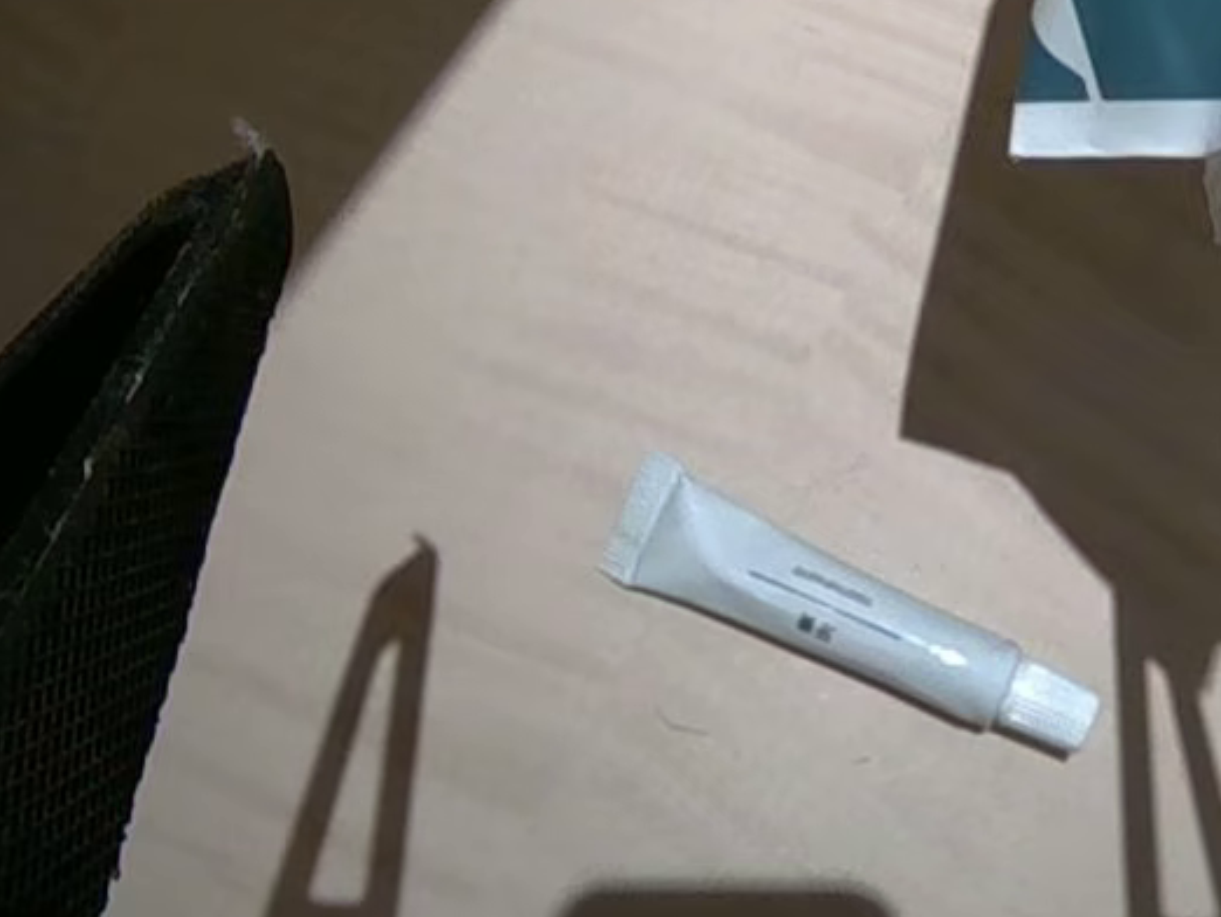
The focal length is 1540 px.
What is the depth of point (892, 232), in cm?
24.8
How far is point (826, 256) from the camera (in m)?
0.246
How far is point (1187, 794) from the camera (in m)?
0.217
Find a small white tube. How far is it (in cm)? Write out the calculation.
Position in the image: (850, 609)
Opposite edges: (620, 508), (1074, 750)
Apparent size = sqrt((1074 - 620)^2 + (750 - 508)^2) = 514 px
Real size ≈ 7.3 cm
Distance = focal length * real size / apparent size = 1540 * 7.3 / 514 = 21.9 cm
